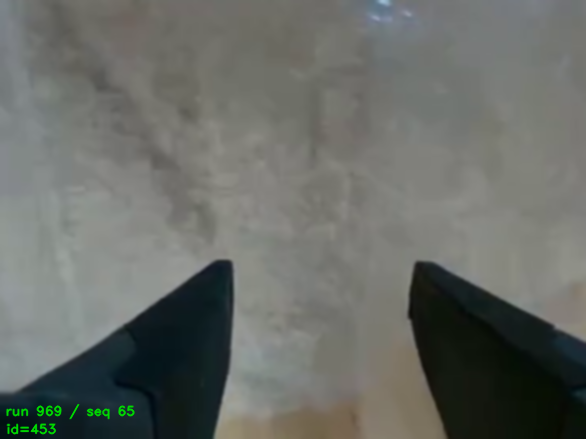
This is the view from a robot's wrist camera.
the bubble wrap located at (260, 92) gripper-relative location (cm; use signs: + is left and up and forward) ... (1.9, 3.5, 4.4)
